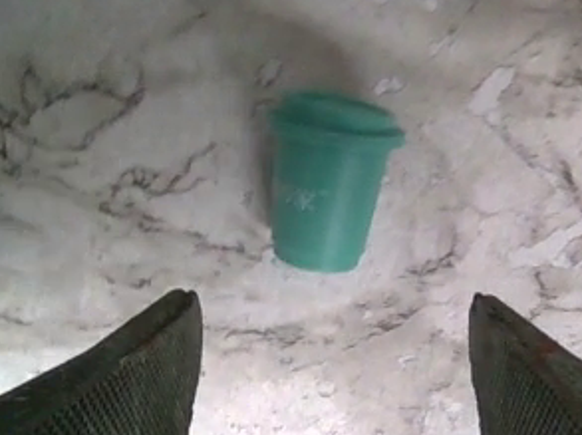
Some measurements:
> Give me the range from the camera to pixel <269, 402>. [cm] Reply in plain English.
It's about 22.9 cm away.
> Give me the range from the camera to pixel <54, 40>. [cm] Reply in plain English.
It's about 20.6 cm away.
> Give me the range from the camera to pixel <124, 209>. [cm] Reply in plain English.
It's about 21.5 cm away.
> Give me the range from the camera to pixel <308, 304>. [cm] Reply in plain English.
It's about 22.7 cm away.
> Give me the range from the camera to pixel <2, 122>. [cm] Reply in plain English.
It's about 20.6 cm away.
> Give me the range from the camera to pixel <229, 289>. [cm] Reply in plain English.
It's about 22.3 cm away.
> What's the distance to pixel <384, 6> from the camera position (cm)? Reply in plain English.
22.0 cm from the camera.
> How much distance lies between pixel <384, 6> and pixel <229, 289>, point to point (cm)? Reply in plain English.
Roughly 9.1 cm in a straight line.
